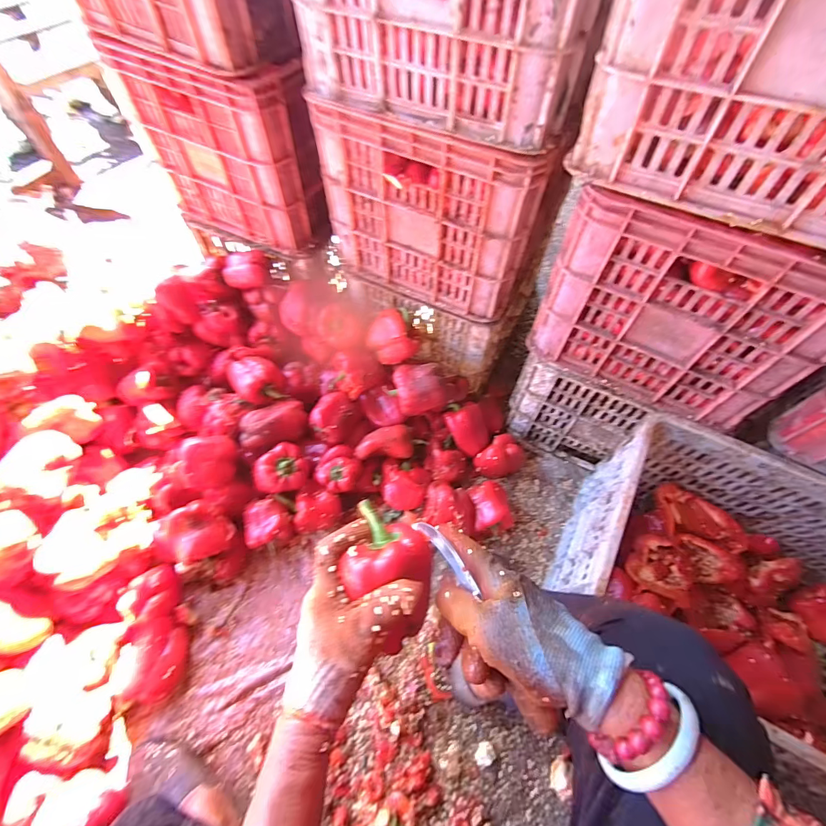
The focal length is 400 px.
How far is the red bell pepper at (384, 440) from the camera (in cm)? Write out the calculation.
Edge pixels: (354, 450), (413, 449)
Real span ≈ 12.0 cm
Apparent span = √((413 - 354)² + (450 - 449)²) = 59 px
Distance from the camera = focal length · real span / apparent span = 400 · 12.0 / 59 = 81.4 cm
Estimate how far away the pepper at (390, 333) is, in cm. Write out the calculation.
Edge pixels: (377, 314), (408, 361)
Real span ≈ 11.3 cm
Apparent span = √((408 - 377)² + (361 - 314)²) = 56 px
Distance from the camera = focal length · real span / apparent span = 400 · 11.3 / 56 = 80.7 cm
